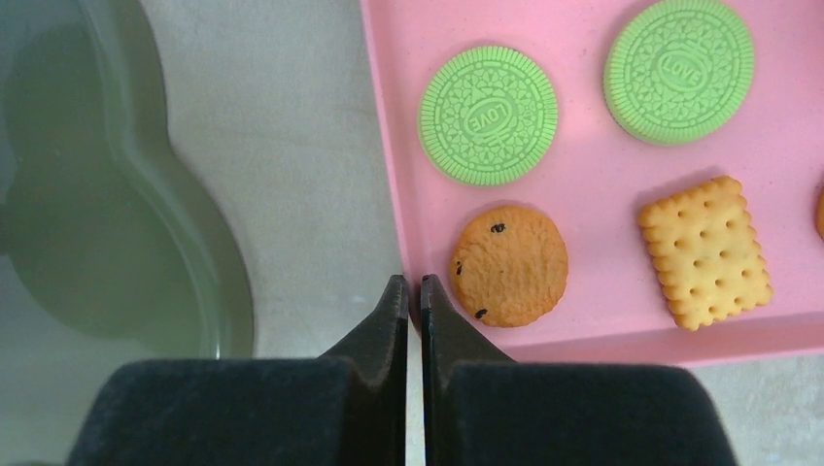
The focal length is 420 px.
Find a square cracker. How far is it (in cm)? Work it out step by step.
Location: (699, 233)
Edge pixels: (685, 191), (729, 315)
Span in the image = sqrt((729 - 685)^2 + (315 - 191)^2) = 132 px
Actual span: about 4.2 cm
Distance from the camera = focal length * actual span / span in the image = 420 * 4.2 / 132 = 13.4 cm
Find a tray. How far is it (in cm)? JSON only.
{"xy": [604, 172], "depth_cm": 13.8}
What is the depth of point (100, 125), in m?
0.146
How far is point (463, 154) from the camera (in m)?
0.136
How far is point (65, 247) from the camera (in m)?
0.155
